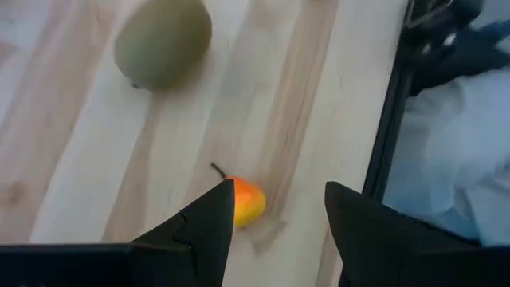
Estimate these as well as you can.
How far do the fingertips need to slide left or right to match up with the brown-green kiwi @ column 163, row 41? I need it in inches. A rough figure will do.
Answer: left 3 in
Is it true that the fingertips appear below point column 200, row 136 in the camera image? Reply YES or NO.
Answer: YES
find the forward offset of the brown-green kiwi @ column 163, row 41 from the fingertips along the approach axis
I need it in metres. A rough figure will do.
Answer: 0.07 m
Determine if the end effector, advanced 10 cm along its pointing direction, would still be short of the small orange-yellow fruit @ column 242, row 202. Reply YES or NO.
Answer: NO
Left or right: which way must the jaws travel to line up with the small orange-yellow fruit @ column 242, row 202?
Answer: left
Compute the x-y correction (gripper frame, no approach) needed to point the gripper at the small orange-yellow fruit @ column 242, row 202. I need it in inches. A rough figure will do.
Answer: left 1 in / down 2 in
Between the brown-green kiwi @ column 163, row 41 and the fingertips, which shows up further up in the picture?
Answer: the brown-green kiwi @ column 163, row 41
